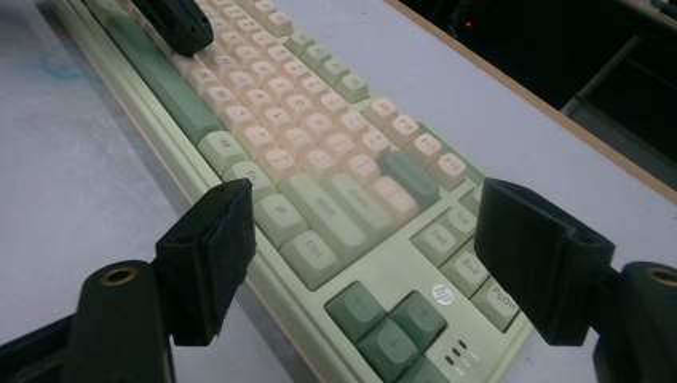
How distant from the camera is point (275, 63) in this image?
23.1 cm

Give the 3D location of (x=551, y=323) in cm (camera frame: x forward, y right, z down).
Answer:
(7.3, 4.5, 2.8)

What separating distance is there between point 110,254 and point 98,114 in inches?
3.73

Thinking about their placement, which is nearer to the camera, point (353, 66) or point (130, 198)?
point (130, 198)

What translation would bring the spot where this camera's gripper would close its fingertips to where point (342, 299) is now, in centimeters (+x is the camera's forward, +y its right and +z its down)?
(2.6, -0.7, 3.7)

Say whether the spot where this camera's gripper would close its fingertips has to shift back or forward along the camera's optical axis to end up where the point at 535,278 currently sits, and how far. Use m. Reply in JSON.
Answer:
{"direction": "back", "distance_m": 0.035}

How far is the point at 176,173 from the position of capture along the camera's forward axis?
17.4cm

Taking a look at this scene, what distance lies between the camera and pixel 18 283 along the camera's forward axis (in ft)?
0.427

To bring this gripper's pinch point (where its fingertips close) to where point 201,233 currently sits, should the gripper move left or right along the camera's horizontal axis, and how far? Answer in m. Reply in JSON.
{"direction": "left", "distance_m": 0.036}

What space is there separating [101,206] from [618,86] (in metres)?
1.699

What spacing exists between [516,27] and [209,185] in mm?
1841

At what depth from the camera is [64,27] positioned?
23.8cm

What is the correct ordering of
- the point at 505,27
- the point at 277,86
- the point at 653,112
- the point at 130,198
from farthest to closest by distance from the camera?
the point at 505,27 → the point at 653,112 → the point at 277,86 → the point at 130,198

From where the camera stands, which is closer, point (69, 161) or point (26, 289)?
point (26, 289)

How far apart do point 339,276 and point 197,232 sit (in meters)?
0.089

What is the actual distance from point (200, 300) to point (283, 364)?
0.287ft

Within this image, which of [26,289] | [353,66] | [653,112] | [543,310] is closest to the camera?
[543,310]

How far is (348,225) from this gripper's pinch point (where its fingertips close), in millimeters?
48

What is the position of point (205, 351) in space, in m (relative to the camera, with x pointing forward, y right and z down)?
(0.134, -0.052, 0.063)

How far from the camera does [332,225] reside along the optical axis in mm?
156

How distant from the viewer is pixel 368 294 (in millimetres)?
142

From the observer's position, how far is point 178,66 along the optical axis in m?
0.204

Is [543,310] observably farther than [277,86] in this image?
No

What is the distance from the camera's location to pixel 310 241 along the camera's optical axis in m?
0.148

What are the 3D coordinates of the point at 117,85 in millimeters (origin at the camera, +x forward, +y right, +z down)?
(198, -126, -61)

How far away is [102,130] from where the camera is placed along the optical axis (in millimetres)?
190

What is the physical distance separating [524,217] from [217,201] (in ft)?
0.238
